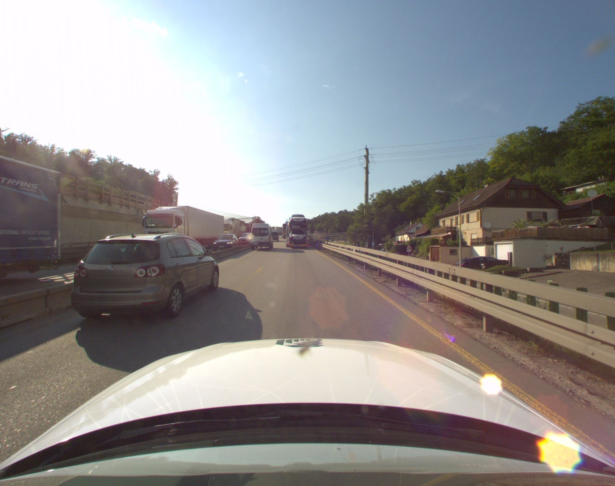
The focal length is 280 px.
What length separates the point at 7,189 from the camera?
8.24 m

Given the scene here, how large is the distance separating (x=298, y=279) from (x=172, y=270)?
4.89 meters

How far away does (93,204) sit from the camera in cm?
2131

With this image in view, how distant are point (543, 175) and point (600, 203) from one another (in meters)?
24.6

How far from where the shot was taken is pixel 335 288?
7.80 metres

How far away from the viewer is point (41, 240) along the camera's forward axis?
9.44m

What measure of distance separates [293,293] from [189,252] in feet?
9.18

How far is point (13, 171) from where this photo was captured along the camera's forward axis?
839 centimetres

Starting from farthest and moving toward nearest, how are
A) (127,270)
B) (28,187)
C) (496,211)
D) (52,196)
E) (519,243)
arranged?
(496,211) > (519,243) > (52,196) > (28,187) > (127,270)

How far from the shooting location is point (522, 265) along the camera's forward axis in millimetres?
24512

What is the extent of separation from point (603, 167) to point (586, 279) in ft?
183

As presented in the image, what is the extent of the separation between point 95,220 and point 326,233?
776 inches

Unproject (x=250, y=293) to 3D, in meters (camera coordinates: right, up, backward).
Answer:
(-1.50, -1.28, -7.23)

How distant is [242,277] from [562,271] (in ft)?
75.0

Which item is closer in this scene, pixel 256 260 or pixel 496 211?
pixel 256 260

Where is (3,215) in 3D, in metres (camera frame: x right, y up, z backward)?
(-9.30, 0.83, -8.16)

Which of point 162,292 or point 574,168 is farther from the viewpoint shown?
point 574,168

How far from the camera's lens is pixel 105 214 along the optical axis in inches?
910

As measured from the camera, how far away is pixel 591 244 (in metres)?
25.6

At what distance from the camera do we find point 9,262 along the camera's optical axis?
8408 millimetres

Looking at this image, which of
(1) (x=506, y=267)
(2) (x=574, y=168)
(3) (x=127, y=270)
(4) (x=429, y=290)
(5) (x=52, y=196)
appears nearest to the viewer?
(3) (x=127, y=270)

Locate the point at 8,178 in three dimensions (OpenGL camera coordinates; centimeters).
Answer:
(-931, 197, -826)

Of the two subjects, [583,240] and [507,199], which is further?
[507,199]
